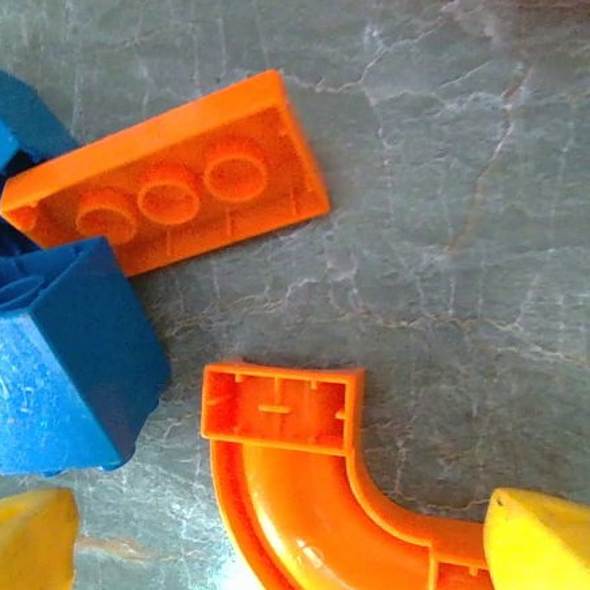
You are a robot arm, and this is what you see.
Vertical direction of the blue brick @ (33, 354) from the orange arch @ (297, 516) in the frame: up
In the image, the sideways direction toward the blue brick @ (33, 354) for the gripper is left.
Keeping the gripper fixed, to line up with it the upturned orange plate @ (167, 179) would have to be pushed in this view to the right.
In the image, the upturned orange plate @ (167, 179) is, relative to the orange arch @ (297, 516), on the left.
